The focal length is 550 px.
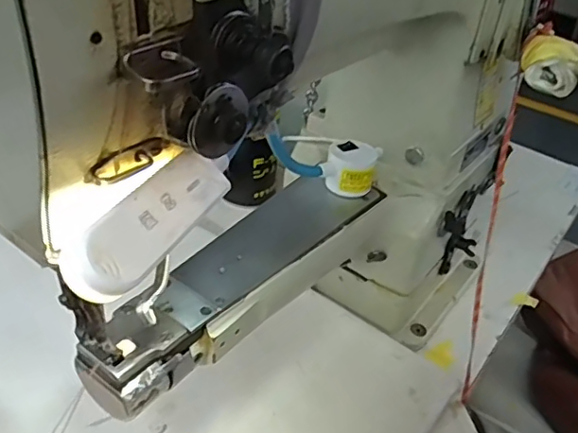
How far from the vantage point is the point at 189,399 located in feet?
1.398

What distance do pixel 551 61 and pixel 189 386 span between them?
0.346 meters

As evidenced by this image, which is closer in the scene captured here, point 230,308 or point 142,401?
point 142,401

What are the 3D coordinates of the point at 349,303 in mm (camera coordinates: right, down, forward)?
(56, 80, 510)

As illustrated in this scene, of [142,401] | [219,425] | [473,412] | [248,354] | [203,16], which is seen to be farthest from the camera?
[473,412]

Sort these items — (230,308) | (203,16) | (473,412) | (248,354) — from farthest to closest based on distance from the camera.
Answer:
1. (473,412)
2. (248,354)
3. (230,308)
4. (203,16)

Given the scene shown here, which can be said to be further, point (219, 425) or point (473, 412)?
point (473, 412)

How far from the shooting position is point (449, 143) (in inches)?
16.35

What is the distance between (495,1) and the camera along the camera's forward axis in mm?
356

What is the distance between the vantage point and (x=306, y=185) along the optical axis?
42.6 centimetres

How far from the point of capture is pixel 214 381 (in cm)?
43.8

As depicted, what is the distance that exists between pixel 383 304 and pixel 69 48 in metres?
0.383

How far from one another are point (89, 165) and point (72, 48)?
0.046m

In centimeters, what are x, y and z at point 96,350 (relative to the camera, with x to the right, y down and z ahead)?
(-9.6, 6.7, 28.6)

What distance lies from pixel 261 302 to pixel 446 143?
188 millimetres

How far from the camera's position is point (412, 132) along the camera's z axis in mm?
421

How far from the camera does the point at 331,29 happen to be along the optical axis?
10.63 inches

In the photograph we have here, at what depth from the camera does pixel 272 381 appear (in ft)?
1.449

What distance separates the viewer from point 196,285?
33.2cm

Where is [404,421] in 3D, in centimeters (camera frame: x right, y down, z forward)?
(8.9, 15.8, 42.1)

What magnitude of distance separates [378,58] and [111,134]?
0.873 ft

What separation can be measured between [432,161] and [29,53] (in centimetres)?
32.5
